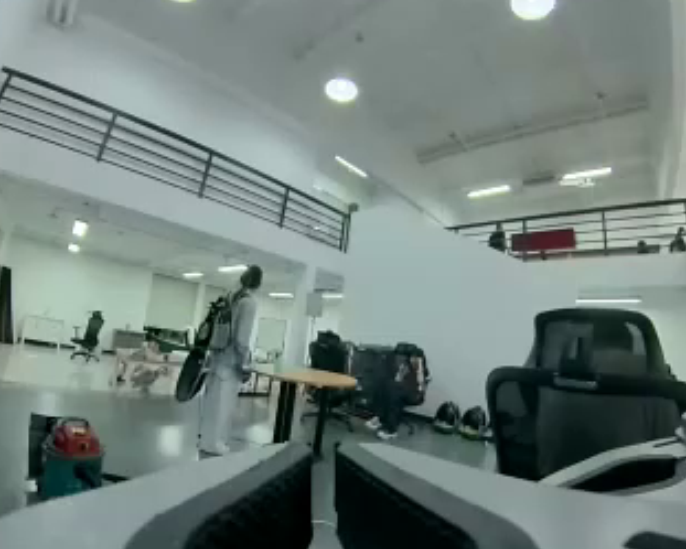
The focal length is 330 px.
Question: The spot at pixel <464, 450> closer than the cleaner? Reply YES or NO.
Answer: NO

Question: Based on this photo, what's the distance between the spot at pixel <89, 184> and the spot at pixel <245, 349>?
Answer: ~10 feet

